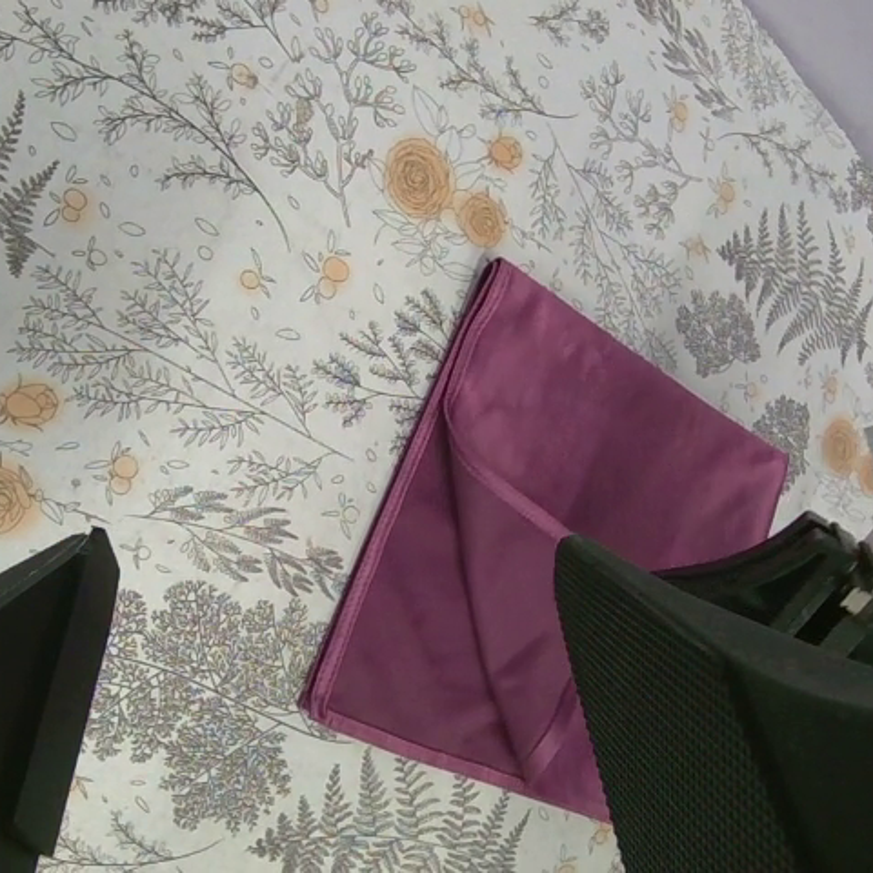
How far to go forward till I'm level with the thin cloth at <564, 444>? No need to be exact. 189 mm
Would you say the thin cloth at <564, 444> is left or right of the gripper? Right
